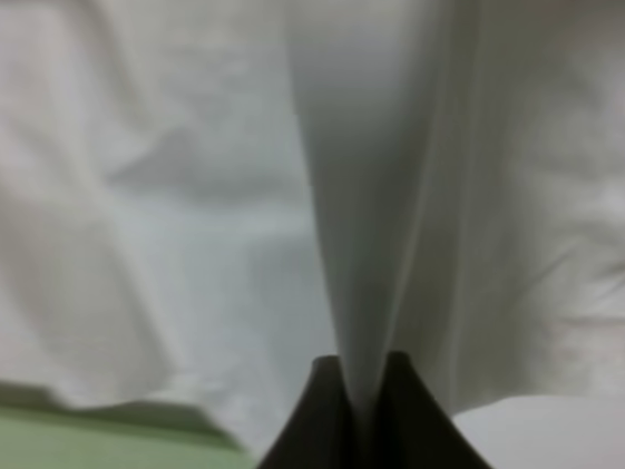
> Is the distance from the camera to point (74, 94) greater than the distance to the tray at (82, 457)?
Nope
